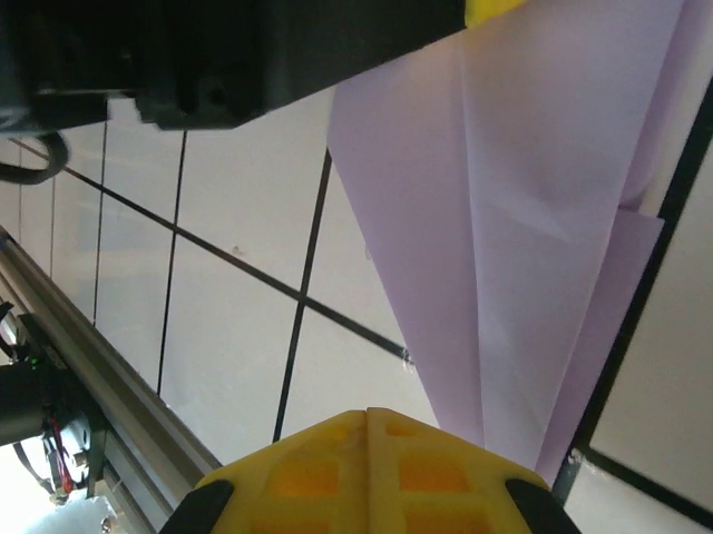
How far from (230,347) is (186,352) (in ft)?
0.134

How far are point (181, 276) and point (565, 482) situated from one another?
19.0 cm

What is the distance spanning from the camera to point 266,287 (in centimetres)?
17.8

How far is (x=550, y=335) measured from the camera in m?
0.107

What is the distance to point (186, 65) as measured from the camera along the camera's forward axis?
0.075 m

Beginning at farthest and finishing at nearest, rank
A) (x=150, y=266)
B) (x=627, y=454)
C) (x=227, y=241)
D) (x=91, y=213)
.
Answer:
(x=91, y=213)
(x=150, y=266)
(x=227, y=241)
(x=627, y=454)

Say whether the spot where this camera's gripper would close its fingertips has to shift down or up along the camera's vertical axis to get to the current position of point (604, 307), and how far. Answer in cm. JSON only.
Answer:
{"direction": "up", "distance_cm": 2.6}

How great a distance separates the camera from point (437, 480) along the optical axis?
72mm

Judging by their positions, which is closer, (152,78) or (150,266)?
(152,78)

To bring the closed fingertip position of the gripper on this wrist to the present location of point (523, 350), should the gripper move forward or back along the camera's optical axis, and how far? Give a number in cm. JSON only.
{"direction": "forward", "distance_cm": 1.8}

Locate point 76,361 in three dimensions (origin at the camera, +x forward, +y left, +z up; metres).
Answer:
(0.343, 0.220, -0.070)

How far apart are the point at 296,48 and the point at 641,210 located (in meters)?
0.077

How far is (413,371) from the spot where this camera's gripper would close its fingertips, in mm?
44

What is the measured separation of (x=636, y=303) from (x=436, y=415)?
2.46 inches

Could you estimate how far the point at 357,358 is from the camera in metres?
0.149

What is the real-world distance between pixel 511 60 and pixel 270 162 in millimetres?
96

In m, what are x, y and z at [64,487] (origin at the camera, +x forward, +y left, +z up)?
(0.348, 0.234, -0.173)

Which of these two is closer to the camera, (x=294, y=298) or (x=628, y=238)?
(x=628, y=238)

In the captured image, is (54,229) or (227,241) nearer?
(227,241)

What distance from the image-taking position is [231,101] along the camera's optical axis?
0.252 ft

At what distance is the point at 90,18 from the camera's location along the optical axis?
6.8 centimetres

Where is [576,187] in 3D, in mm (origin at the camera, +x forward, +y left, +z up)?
(101, -51, 19)

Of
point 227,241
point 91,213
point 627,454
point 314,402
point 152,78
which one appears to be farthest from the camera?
point 91,213

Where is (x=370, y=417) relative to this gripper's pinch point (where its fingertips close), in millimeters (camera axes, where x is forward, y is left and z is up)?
(-8, -1, 6)

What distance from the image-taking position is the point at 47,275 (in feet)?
1.250

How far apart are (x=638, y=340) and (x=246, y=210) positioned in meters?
0.145

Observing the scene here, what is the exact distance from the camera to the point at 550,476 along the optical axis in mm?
109
